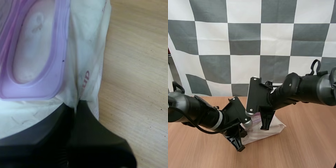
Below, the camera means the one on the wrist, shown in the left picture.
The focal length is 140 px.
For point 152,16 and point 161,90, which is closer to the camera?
point 161,90

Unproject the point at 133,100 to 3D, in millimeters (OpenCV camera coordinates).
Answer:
(55, 19, 150)

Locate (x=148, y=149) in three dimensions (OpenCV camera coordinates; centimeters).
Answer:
(6.5, 6.6, 13.3)

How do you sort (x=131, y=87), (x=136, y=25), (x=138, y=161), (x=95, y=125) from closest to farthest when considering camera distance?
(x=95, y=125)
(x=138, y=161)
(x=131, y=87)
(x=136, y=25)

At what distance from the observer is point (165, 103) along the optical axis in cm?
14.5

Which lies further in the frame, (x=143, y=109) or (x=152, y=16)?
(x=152, y=16)

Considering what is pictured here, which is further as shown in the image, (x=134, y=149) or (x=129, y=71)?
(x=129, y=71)

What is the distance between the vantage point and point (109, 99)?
15.3 cm

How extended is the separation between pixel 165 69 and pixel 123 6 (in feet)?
0.357

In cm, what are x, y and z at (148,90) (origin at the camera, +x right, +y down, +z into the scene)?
(7.4, 0.8, 15.1)

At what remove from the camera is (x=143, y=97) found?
0.150 m

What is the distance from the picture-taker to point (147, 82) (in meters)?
0.154

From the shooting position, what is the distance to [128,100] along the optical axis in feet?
0.493

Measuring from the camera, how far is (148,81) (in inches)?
6.08

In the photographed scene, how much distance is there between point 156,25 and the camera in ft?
0.581

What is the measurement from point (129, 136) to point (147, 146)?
1.9 cm

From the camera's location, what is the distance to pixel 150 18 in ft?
0.595

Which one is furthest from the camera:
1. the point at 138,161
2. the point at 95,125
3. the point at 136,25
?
the point at 136,25

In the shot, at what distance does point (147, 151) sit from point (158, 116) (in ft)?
0.124

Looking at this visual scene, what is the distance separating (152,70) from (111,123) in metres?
0.079

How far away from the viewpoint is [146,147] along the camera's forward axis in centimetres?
13.4

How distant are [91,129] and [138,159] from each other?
0.091 meters

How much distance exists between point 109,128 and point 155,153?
0.166ft
